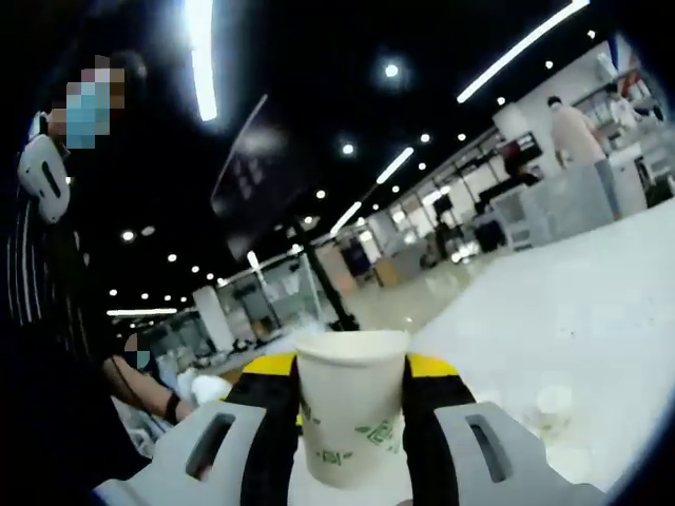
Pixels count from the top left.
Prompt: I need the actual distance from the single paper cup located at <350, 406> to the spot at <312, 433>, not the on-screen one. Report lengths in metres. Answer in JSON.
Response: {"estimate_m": 0.03}

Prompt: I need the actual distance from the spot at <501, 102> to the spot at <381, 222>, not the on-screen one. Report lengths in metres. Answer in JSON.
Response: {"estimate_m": 4.20}

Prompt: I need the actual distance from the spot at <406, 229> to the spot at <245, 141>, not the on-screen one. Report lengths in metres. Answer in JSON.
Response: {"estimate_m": 5.13}

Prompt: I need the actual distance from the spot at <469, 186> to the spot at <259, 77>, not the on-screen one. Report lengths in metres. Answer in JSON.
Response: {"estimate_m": 4.88}

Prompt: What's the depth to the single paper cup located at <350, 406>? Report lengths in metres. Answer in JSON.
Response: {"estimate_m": 0.08}

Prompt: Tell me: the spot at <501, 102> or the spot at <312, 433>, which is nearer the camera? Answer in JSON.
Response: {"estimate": "spot at <312, 433>"}

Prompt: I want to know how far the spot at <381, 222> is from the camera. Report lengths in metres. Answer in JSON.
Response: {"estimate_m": 5.66}

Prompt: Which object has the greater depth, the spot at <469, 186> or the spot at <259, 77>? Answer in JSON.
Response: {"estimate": "spot at <469, 186>"}

